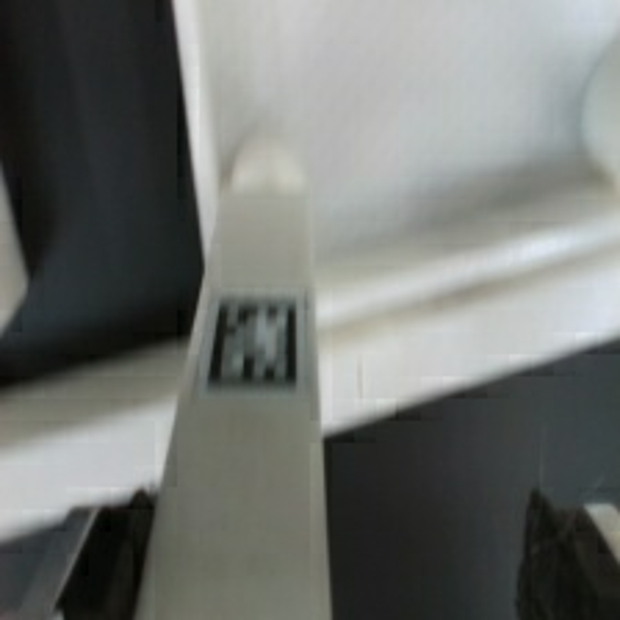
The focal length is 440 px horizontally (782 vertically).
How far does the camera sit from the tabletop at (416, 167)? 197 mm.
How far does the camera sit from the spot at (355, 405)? 192 mm.
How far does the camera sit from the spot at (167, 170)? 186 mm.
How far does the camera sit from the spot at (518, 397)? 237 mm.
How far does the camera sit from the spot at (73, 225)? 187 mm.
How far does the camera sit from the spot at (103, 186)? 185 mm.
